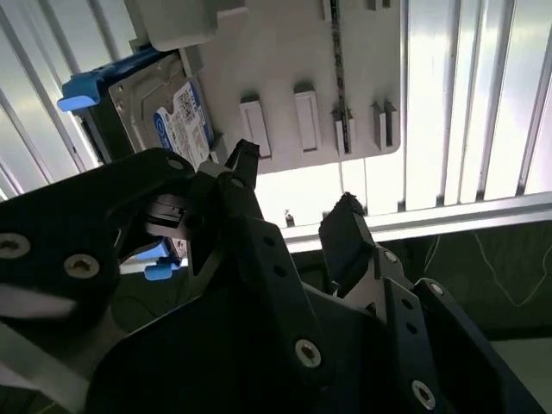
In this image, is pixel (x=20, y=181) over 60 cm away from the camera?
No

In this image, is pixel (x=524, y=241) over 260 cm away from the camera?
No

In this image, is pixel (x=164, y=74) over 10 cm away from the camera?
Yes

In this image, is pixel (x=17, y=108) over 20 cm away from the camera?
Yes

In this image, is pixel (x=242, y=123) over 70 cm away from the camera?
No

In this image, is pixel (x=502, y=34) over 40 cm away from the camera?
No

